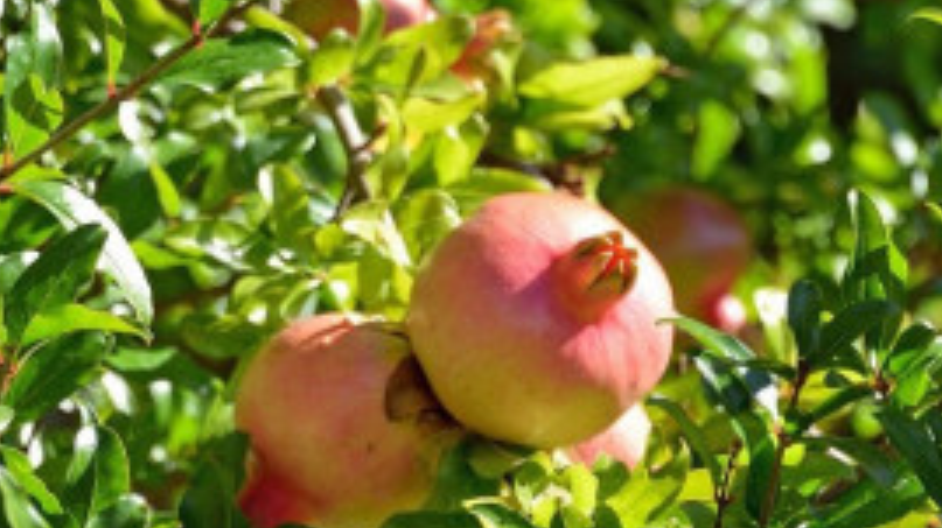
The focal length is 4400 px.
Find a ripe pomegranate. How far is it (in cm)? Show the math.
Pixel: (541, 319)
Opposite edges: (411, 333), (674, 305)
Span in the image = sqrt((674 - 411)**2 + (333 - 305)**2) = 264 px
Physical span ~ 7.5 cm
Distance from the camera = focal length * physical span / span in the image = 4400 * 7.5 / 264 = 125.0 cm
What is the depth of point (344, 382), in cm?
128.0
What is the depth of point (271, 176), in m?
1.387
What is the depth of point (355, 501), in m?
1.282
